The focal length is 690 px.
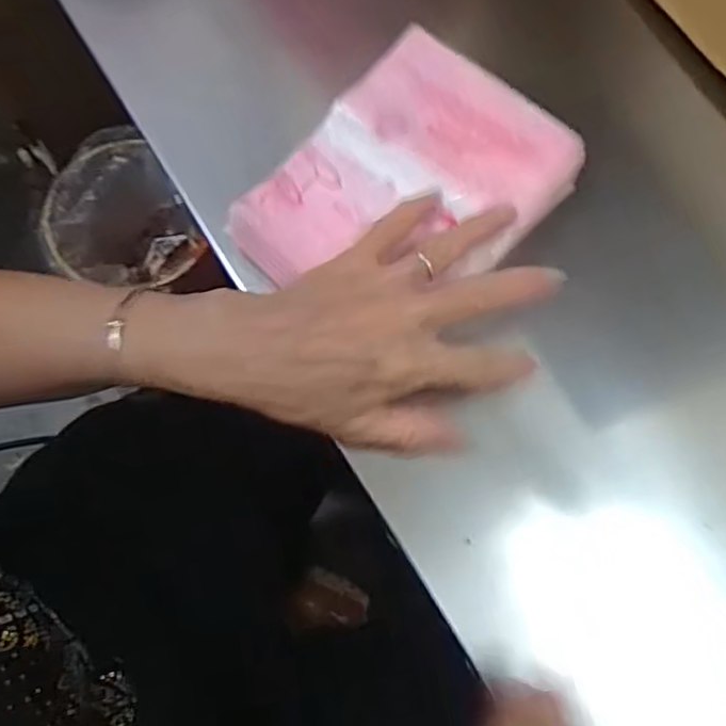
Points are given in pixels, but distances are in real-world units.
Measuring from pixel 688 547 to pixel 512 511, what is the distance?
7.83 inches

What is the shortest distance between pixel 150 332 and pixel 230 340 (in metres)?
0.041

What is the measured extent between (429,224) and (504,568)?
0.579m

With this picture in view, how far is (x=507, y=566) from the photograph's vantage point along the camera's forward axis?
832 millimetres

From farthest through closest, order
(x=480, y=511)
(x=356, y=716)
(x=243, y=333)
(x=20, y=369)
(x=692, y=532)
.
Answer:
(x=480, y=511) > (x=692, y=532) > (x=356, y=716) > (x=20, y=369) > (x=243, y=333)

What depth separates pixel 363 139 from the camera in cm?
38.7

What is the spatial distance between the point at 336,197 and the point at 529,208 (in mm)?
111

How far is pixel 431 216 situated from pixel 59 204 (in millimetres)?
694

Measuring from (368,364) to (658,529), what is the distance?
56.7 cm

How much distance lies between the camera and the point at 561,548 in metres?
0.814

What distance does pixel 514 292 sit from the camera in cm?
35.5

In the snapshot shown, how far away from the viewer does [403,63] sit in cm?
40.2

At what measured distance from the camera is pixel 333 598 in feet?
1.917

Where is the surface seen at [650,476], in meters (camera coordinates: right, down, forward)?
(0.319, 0.125, 0.767)

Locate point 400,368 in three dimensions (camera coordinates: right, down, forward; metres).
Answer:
(0.018, 0.003, 0.330)

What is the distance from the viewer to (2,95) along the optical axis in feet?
2.948

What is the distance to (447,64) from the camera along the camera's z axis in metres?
0.403

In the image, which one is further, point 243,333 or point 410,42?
point 410,42

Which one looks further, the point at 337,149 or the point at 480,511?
the point at 480,511

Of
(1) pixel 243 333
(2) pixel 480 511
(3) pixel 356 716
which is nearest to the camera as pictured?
(1) pixel 243 333

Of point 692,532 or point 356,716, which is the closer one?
point 356,716

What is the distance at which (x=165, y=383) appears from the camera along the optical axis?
336 millimetres

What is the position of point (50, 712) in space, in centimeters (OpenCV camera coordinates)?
(-13.6, 15.2, 29.6)
